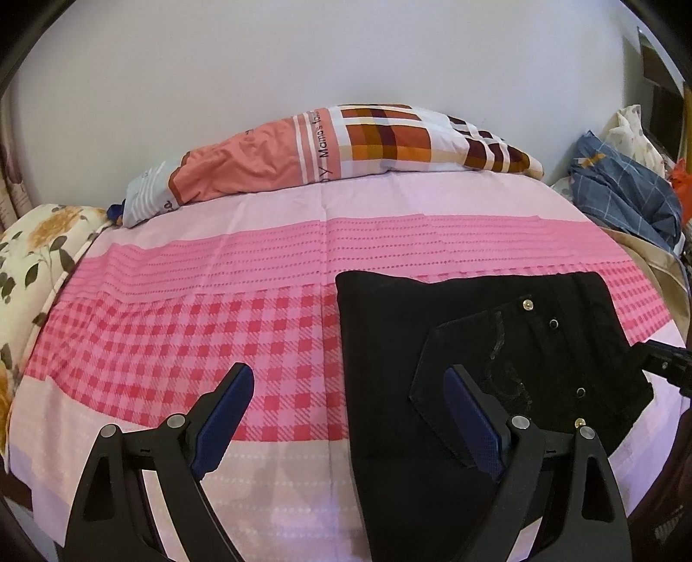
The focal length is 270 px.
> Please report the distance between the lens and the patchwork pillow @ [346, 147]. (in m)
approximately 0.433 m
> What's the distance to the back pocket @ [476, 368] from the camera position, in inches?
approximately 6.3 in
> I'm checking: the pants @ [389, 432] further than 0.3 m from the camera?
no
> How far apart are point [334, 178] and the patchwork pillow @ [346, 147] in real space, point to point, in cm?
approximately 6.5 cm
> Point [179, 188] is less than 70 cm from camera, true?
yes
